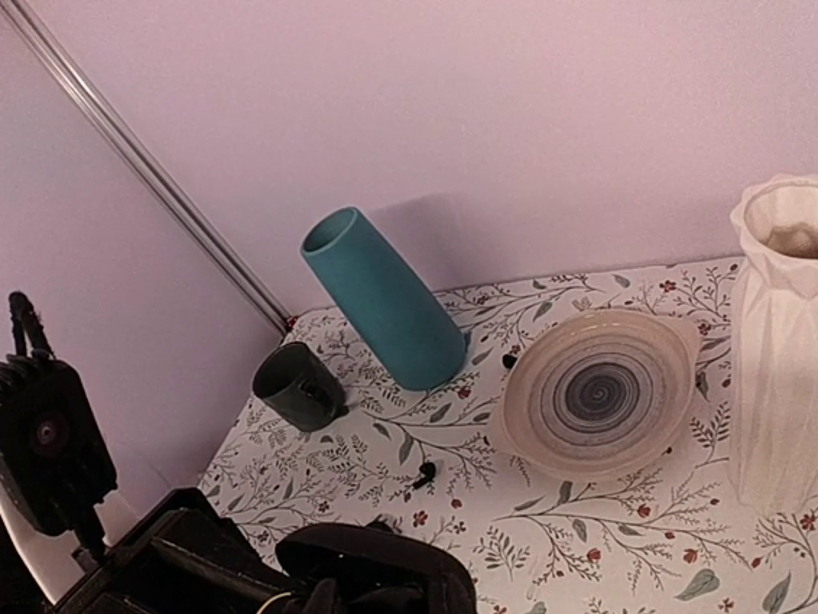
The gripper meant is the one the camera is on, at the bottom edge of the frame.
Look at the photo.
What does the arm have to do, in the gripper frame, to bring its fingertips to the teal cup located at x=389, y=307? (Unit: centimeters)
right by 0.9, down by 9.0, forward by 40.0
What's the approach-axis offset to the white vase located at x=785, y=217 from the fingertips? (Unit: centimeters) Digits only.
12.5
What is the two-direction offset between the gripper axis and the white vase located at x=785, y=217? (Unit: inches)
right by 7.7, up by 2.6
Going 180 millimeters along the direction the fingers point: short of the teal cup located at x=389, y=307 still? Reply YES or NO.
YES
